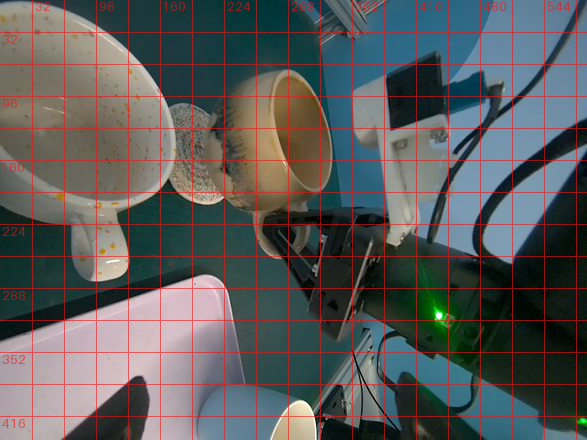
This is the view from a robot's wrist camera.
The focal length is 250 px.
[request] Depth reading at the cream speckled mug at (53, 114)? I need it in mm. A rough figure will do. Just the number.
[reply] 174
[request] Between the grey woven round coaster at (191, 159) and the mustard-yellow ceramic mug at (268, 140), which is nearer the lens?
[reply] mustard-yellow ceramic mug
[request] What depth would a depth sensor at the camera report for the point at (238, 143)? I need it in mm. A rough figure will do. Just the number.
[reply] 176
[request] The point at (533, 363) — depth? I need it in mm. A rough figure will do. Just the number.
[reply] 109
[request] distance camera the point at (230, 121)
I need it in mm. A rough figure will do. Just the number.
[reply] 178
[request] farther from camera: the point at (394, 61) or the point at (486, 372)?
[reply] point at (394, 61)
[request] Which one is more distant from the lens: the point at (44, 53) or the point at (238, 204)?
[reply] point at (238, 204)
